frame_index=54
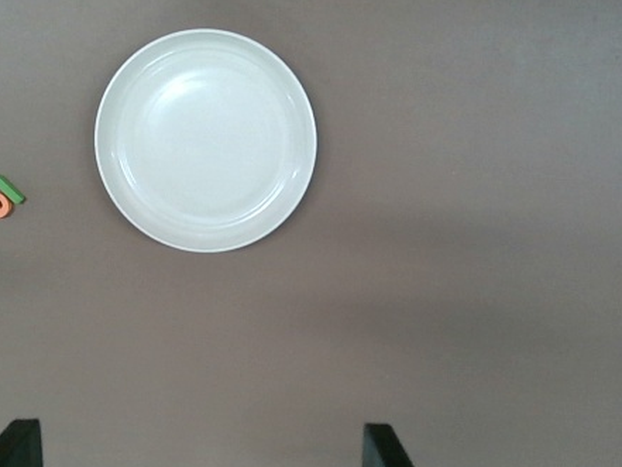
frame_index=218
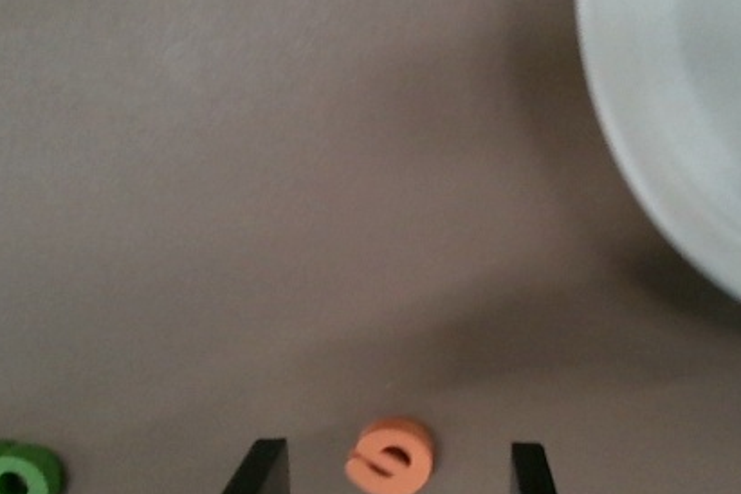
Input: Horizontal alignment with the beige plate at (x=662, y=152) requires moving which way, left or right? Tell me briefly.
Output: It's right for the beige plate at (x=662, y=152).
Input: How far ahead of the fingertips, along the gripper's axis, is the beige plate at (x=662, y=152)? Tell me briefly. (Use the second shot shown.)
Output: About 2.3 cm, forward only.
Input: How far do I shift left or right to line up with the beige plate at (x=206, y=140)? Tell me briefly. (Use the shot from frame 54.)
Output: Just about 2.0 cm to the left.
